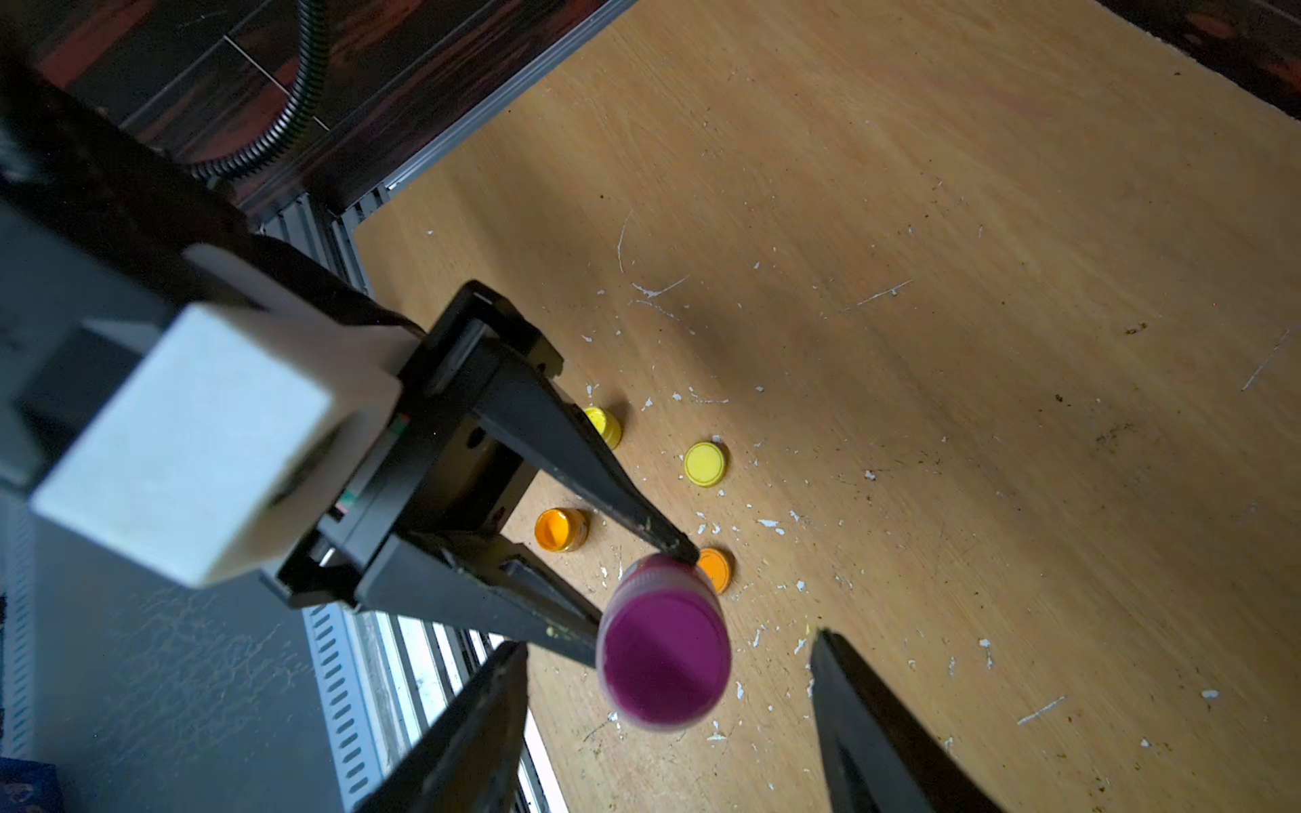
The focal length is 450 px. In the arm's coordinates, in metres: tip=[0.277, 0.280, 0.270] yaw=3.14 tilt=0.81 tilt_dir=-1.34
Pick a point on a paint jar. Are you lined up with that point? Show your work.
Paint jar: at (661, 636)
Where the gripper would land if lowered vertically: (676, 648)
Gap right in the picture ~ -0.003 m
Gap up in the picture ~ 0.002 m
Picture right, in the arm's axes = (cos(yaw), sin(yaw)) = (cos(3.14), sin(3.14)) = (-1.000, 0.002)
Picture up, in the arm's axes = (-sin(yaw), cos(yaw)) = (-0.002, -1.000)
Move = gap right * picture right + gap up * picture up = -0.003 * (-1.000, 0.002) + 0.002 * (-0.002, -1.000) = (0.003, -0.002) m
Target = tip + move = (0.277, 0.280) + (0.003, -0.002) = (0.280, 0.278) m
Distance to move = sqrt(0.003**2 + (-0.002)**2) = 0.004 m
Lined up (within 0.02 m)? 0.004 < 0.02, so yes
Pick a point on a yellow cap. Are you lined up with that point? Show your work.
Yellow cap: at (707, 464)
Where the gripper would land if lowered vertically: (676, 648)
Gap right in the picture ~ -0.023 m, ignoring height (the point only appears right of the landing spot because of the viewpoint)
Gap up in the picture ~ 0.088 m
Picture right, in the arm's axes = (cos(yaw), sin(yaw)) = (cos(3.14), sin(3.14)) = (-1.000, 0.002)
Picture up, in the arm's axes = (-sin(yaw), cos(yaw)) = (-0.002, -1.000)
Move = gap right * picture right + gap up * picture up = -0.023 * (-1.000, 0.002) + 0.088 * (-0.002, -1.000) = (0.023, -0.088) m
Target = tip + move = (0.277, 0.280) + (0.023, -0.088) = (0.300, 0.192) m
Distance to move = sqrt(0.023**2 + (-0.088)**2) = 0.091 m
Lined up (within 0.02 m)? 0.091 >= 0.02, so no
